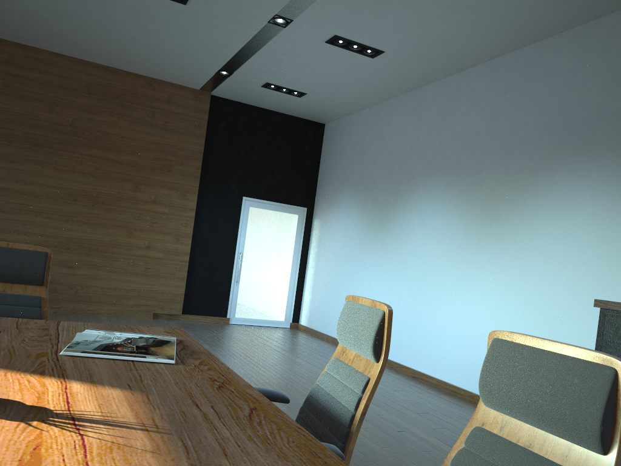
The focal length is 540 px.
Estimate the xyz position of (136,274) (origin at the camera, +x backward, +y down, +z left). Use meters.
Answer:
(-8.32, 0.26, 2.70)

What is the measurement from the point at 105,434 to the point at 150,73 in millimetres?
7815

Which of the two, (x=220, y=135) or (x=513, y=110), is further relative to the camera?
(x=220, y=135)

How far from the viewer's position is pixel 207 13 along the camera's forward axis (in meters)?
5.75

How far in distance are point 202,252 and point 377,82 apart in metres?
3.87

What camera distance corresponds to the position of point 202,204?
8797mm

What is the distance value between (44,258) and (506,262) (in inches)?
167

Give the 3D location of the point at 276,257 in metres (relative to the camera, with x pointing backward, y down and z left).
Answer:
(-9.43, 0.00, 0.59)

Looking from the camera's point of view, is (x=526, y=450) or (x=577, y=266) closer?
(x=526, y=450)

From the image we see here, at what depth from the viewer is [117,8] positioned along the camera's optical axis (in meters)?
5.91

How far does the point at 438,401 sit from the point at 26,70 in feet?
23.0

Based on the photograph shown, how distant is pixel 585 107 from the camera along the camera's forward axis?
479cm

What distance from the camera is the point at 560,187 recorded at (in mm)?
4930

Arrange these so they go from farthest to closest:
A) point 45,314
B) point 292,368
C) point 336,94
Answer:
point 336,94 > point 292,368 > point 45,314

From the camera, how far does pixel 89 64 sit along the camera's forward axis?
7884mm

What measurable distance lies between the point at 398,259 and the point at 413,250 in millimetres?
348

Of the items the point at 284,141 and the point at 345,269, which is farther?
the point at 284,141

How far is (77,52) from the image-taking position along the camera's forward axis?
7.56 metres

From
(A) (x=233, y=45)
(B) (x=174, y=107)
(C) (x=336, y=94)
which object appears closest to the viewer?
(A) (x=233, y=45)

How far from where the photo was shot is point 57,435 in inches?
44.8

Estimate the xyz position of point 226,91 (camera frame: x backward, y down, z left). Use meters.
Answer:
(-8.51, -2.63, 1.33)

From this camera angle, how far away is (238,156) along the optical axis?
9021 millimetres

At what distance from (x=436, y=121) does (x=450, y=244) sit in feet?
5.38
